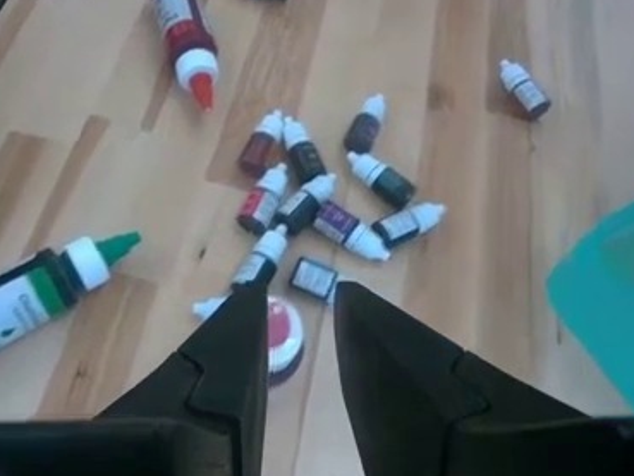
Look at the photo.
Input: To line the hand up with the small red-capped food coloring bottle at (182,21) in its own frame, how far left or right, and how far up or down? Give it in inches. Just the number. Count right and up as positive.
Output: [-2.1, 1.6]
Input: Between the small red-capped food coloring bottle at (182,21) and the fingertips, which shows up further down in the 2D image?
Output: the fingertips
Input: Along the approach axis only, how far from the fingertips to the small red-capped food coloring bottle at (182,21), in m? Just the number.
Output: 0.297
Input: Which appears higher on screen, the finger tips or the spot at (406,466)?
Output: the finger tips
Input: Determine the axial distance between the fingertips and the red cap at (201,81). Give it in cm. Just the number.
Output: 27.3
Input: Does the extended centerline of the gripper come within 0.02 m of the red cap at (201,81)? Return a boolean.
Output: false
